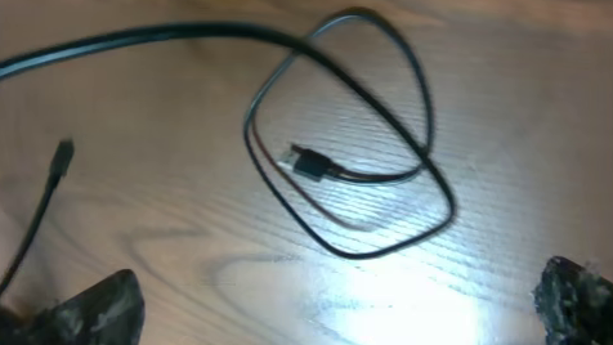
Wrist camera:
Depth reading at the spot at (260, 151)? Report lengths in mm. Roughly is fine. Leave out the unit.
315
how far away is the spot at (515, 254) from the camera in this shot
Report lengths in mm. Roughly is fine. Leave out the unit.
252
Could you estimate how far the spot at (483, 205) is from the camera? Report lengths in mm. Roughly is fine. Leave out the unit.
253
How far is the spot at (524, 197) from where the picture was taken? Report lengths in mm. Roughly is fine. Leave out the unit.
241
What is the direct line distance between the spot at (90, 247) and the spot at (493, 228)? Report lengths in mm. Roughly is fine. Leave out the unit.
383
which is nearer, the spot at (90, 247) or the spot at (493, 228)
spot at (493, 228)
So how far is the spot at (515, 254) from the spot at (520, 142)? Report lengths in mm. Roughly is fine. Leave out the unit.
70
